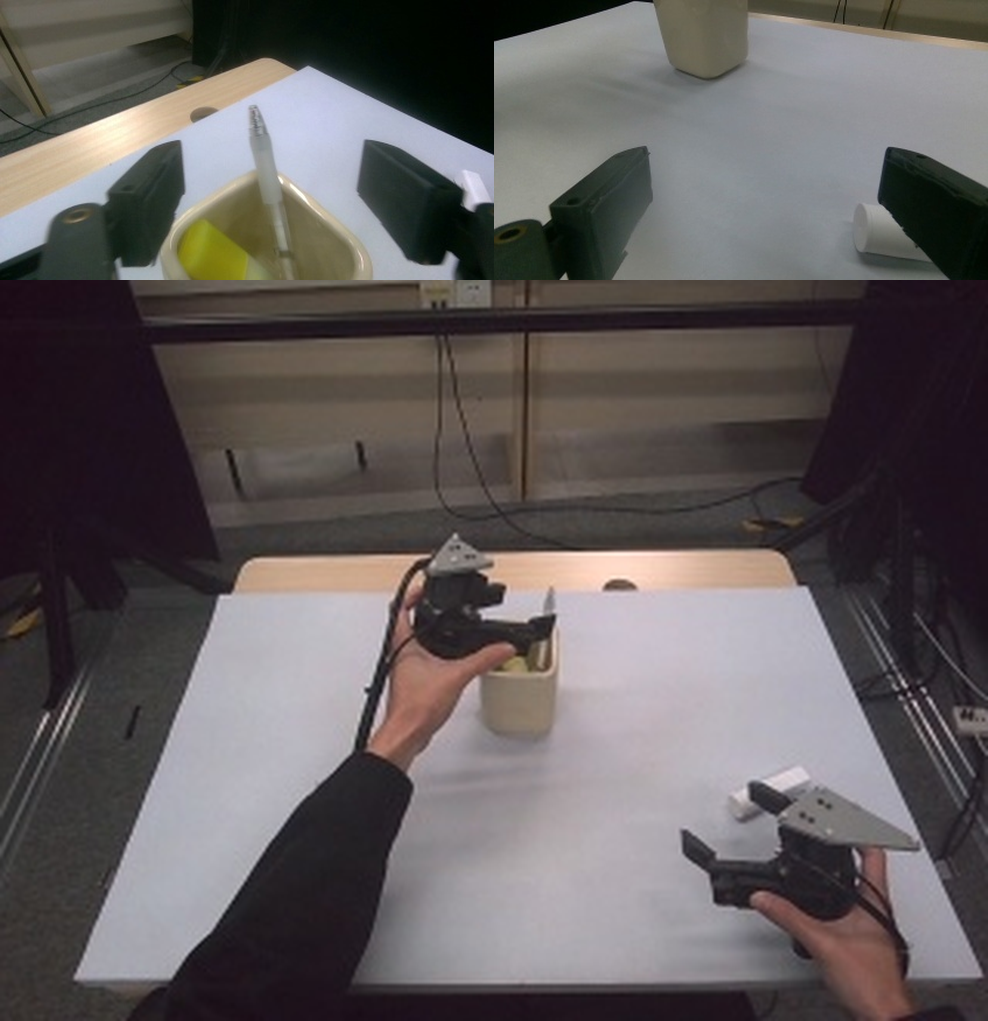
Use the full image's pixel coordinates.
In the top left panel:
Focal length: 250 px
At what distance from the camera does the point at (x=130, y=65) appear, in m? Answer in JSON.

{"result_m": 1.660}

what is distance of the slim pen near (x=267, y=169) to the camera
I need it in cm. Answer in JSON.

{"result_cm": 14.5}

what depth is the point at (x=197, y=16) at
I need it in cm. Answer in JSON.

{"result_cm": 138.6}

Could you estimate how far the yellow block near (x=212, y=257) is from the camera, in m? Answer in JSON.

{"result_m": 0.117}

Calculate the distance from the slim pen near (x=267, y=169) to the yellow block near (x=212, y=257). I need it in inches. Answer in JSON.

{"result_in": 2.1}

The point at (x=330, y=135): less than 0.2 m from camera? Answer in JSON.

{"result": false}

